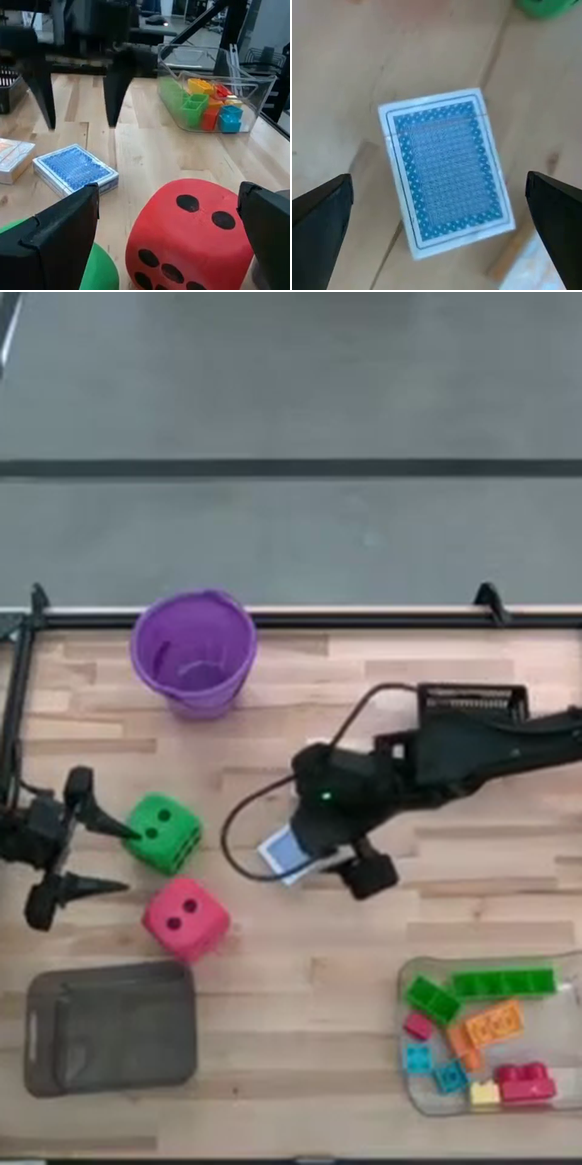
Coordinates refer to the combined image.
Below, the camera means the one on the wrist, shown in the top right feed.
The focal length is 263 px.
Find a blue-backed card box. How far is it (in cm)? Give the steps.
Position in the image: (446, 172)
Edge pixels: (427, 97), (465, 245)
Size in the image = sqrt((465 - 427)^2 + (245 - 97)^2) = 153 px
True size: about 9.0 cm
Depth = focal length * true size / size in the image = 263 * 9.0 / 153 = 15.5 cm
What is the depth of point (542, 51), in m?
0.20
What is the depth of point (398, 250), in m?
0.16
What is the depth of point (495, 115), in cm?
18.5
